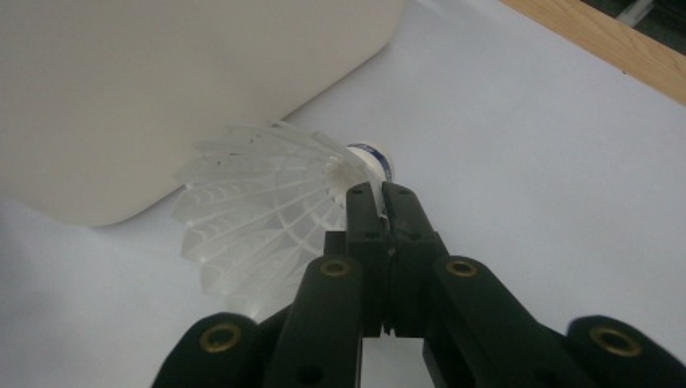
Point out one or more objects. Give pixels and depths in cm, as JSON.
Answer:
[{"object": "shuttlecock", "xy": [261, 212], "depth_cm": 15.6}]

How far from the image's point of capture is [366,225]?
0.087 meters

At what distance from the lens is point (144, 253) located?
0.182 meters

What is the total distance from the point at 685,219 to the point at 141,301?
314 mm

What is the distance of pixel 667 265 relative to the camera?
7.92 inches

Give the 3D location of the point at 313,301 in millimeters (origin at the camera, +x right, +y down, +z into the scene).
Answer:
(-5, 20, 63)

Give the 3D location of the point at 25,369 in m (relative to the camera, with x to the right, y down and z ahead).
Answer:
(-0.141, 0.078, 0.156)

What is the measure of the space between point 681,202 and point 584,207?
0.214ft

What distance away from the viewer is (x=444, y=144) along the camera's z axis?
0.742 feet

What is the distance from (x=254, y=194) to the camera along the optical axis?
15.7 centimetres

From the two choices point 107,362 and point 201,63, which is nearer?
point 201,63

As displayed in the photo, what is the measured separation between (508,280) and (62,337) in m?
0.224

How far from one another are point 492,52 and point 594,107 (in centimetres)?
8.2

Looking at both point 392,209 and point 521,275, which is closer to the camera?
point 392,209

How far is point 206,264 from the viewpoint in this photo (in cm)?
15.3

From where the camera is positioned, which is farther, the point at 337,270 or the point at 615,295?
the point at 615,295

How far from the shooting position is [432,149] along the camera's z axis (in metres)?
0.224

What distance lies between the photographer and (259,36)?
0.489 ft
